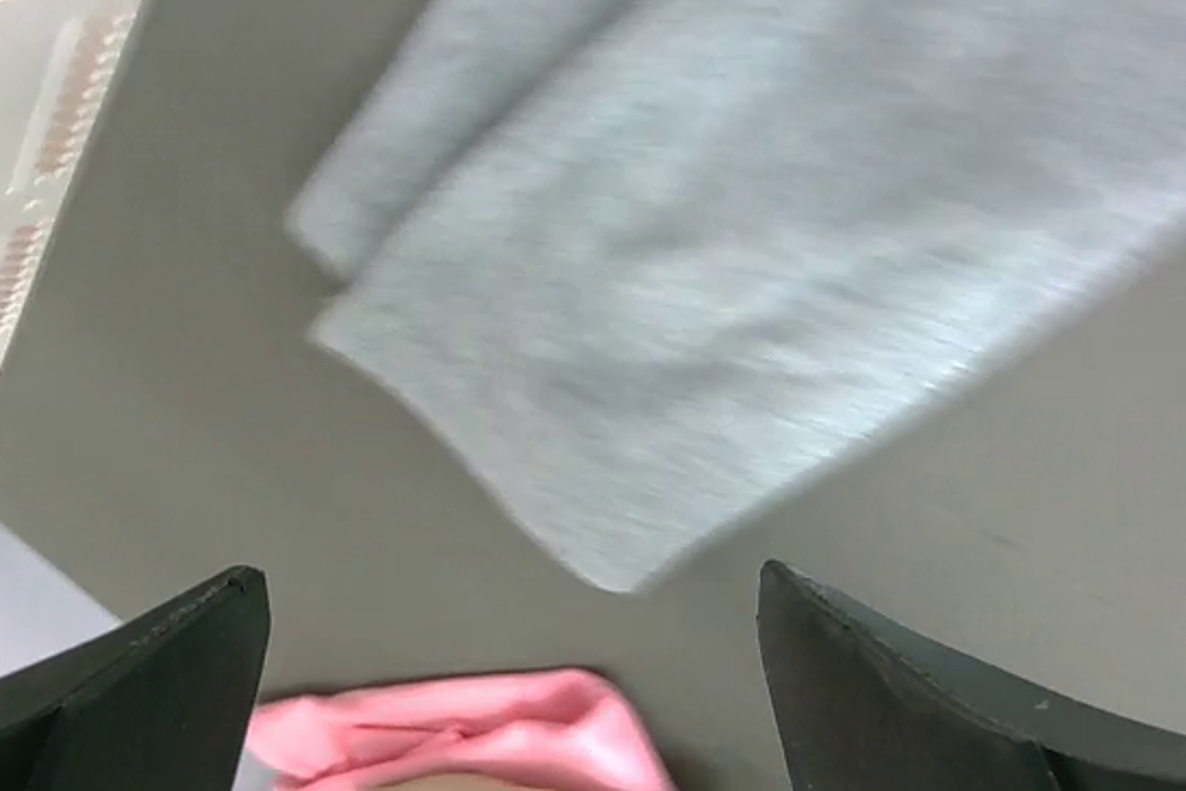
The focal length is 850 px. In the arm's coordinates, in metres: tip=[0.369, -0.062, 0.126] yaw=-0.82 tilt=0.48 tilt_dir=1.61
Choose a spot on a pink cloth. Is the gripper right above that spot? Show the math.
Pink cloth: pixel (557, 729)
Spot straight below the gripper: (654, 349)
Error right in the picture ≈ -0.022 m
Error up in the picture ≈ -0.149 m
Picture right, in the arm's axes = (cos(yaw), sin(yaw)) = (cos(-0.82), sin(-0.82)) = (0.682, -0.731)
Picture up, in the arm's axes = (-sin(yaw), cos(yaw)) = (0.731, 0.682)
Move = error right * picture right + error up * picture up = -0.022 * (0.682, -0.731) + (-0.149) * (0.731, 0.682) = (-0.124, -0.086) m
New position = tip + move = (0.369, -0.062) + (-0.124, -0.086) = (0.245, -0.148) m
Distance to move = sqrt((-0.124)^2 + (-0.086)^2) = 0.151 m
Lined up (within 0.02 m)? 0.151 >= 0.02, so no
